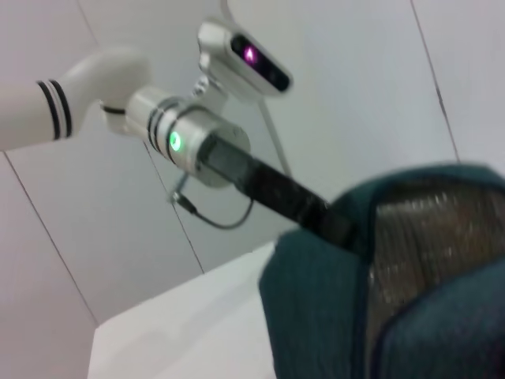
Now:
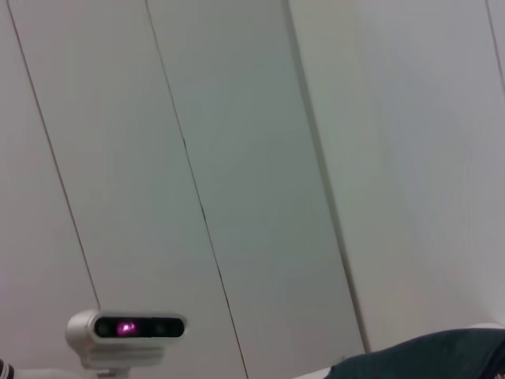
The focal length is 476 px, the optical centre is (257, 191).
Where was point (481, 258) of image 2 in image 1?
[395, 121]
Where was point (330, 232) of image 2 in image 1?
[267, 141]
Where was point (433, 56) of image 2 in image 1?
out of view
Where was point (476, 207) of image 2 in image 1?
[386, 75]
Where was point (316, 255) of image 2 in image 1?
hidden
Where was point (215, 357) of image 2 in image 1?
[178, 273]
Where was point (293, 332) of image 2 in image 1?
[246, 238]
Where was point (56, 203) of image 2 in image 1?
out of view
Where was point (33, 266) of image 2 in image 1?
out of view
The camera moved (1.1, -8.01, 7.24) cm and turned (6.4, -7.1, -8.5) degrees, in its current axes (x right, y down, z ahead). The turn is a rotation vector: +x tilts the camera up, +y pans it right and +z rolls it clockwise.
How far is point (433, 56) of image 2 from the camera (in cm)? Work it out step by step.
In image 1: out of view, so can't triangulate
Depth by eye ≈ 67.1 cm
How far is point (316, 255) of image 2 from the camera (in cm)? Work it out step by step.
In image 1: hidden, so can't triangulate
Depth by eye ≈ 127.4 cm
